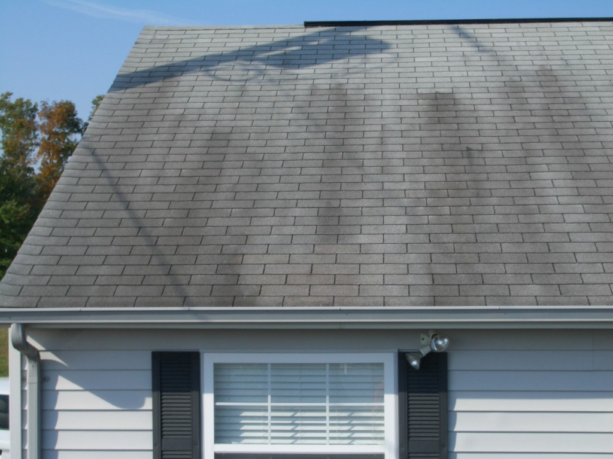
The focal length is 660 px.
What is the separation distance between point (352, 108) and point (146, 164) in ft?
7.47

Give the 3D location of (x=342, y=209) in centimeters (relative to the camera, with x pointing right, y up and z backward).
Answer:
(31, 17, -567)

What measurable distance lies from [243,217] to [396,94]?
8.72 ft

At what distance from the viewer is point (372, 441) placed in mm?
5117

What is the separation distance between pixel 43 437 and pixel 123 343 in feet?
3.14

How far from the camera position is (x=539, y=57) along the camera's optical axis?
7.91 metres

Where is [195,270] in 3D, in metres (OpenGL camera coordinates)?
(-0.87, -0.32, -5.16)

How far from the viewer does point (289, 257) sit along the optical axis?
17.1ft

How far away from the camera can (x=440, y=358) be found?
4996 mm

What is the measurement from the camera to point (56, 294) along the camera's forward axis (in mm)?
5020

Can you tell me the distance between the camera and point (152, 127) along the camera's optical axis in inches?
270

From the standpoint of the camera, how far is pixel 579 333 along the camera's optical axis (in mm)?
4977

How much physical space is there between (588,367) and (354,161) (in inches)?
107

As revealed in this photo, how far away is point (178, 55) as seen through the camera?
8.15m

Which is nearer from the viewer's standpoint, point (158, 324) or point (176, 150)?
point (158, 324)

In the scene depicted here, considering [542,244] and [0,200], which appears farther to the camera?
[0,200]

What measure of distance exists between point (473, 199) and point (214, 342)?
251 cm

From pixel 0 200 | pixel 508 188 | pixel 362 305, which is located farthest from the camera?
pixel 0 200

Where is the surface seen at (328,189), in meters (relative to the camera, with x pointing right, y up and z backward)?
(0.20, 0.36, -5.90)

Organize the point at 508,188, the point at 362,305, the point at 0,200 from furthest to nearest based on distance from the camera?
the point at 0,200, the point at 508,188, the point at 362,305

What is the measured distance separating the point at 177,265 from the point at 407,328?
1859mm

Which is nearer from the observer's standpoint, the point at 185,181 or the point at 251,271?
the point at 251,271

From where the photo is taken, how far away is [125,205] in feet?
19.1
